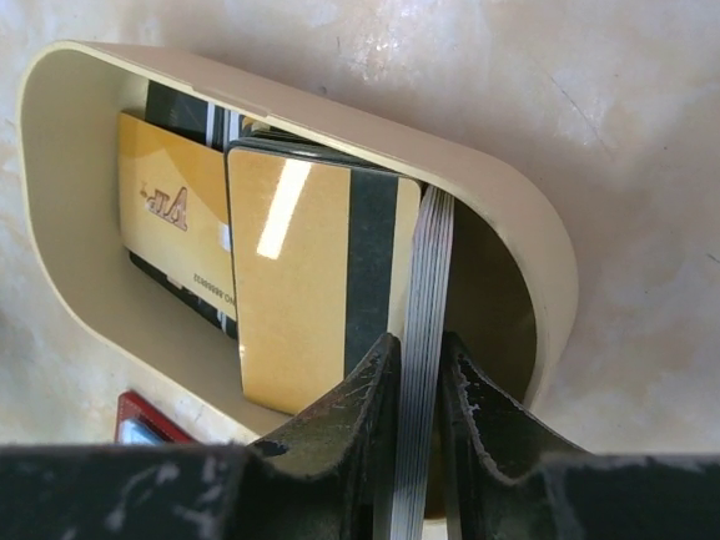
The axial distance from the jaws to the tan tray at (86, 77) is 8.5 centimetres.
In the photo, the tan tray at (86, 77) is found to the left of the gripper.
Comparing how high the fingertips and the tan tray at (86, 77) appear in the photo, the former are lower.
